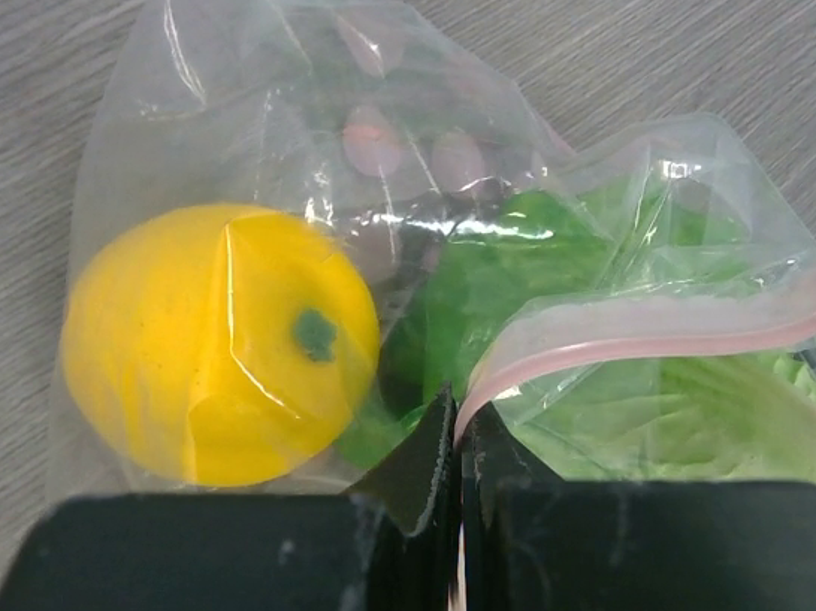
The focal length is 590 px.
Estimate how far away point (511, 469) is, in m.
0.09
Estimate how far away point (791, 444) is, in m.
0.15
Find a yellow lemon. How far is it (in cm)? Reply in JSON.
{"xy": [218, 341], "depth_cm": 13.7}
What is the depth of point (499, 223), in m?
0.22
